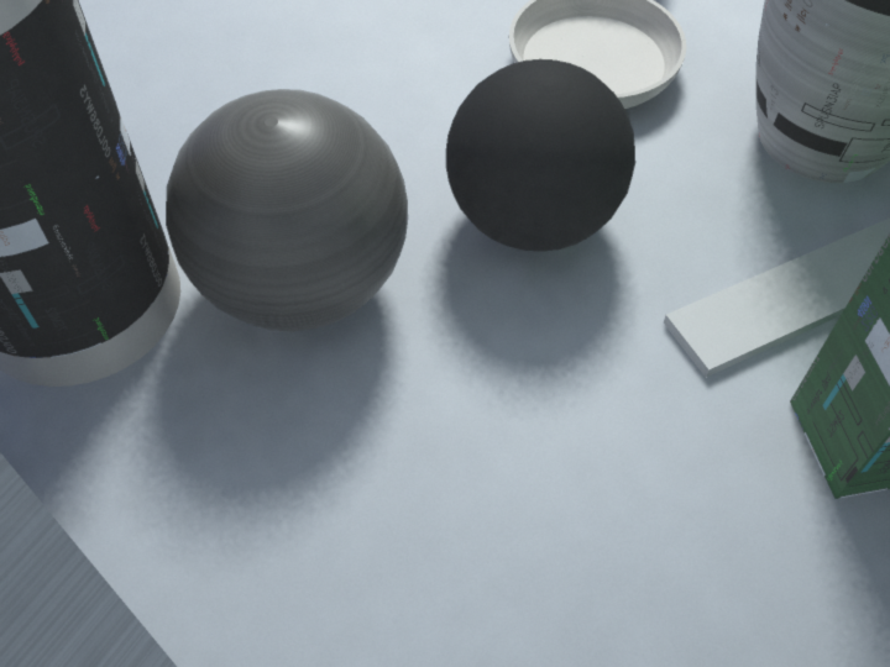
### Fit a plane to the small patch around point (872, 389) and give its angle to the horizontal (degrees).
90

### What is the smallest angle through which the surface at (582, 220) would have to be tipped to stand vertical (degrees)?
0

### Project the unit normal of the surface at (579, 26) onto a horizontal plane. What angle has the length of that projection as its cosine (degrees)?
90

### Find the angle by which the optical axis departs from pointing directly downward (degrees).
35

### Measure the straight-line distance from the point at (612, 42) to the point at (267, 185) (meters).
0.178

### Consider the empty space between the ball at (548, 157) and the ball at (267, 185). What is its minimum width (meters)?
0.016

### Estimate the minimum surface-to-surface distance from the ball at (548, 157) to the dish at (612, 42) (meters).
0.022

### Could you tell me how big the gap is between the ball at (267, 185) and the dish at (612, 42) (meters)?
0.079

